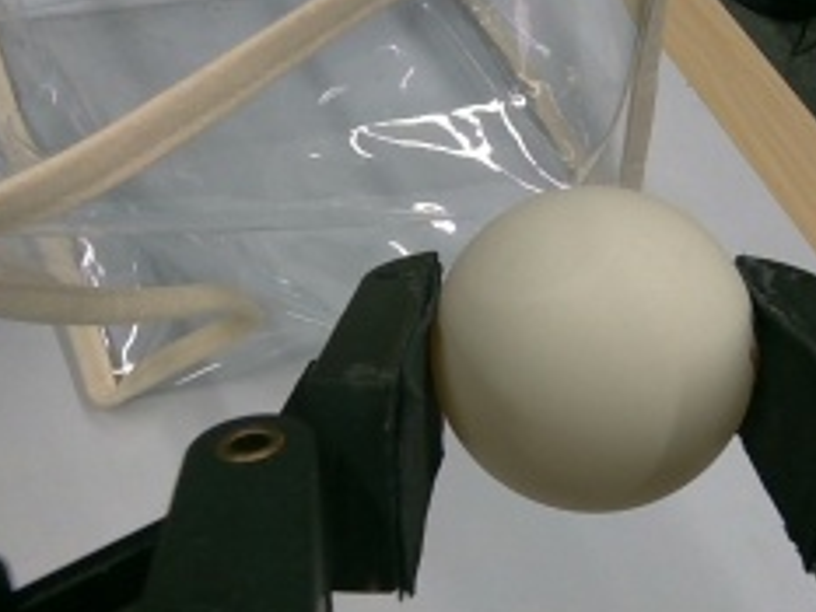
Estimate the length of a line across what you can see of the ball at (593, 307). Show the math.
Real size ≈ 3.8 cm
Endpoints: (593, 187), (593, 508)
Size in the image = 508 - 187 = 321 px
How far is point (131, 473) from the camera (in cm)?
27.1
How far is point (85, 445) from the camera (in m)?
0.272
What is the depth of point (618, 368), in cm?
8.1
